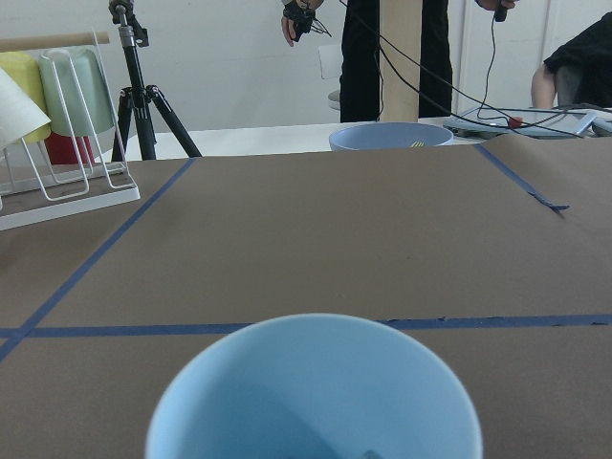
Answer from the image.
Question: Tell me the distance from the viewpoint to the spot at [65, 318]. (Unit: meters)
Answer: 0.299

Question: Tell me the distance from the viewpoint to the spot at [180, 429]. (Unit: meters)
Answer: 0.143

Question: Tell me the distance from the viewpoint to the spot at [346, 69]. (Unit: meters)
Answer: 1.474

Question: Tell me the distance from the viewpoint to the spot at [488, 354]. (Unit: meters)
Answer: 0.243

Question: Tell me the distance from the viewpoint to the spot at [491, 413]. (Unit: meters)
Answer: 0.208

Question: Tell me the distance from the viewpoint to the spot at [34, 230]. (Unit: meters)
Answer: 0.440

